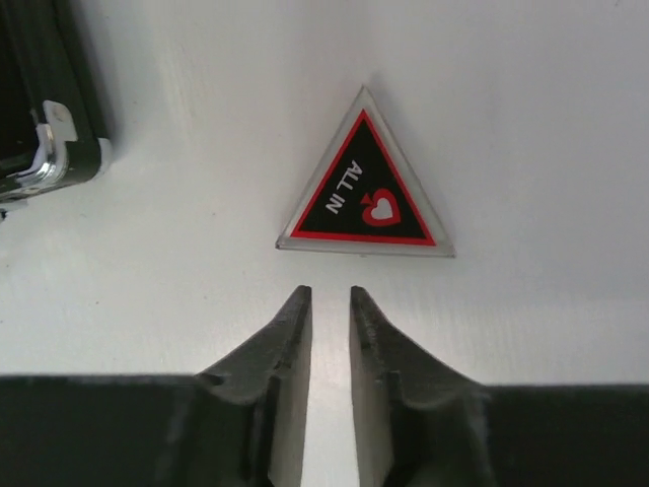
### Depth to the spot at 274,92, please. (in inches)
about 6.7 in

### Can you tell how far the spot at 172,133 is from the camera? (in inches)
about 7.3 in

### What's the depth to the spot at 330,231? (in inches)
about 6.7 in

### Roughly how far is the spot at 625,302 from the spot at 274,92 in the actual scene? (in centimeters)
about 15.2 cm

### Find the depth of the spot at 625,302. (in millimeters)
about 153 mm

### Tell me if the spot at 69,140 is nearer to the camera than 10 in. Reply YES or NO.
YES

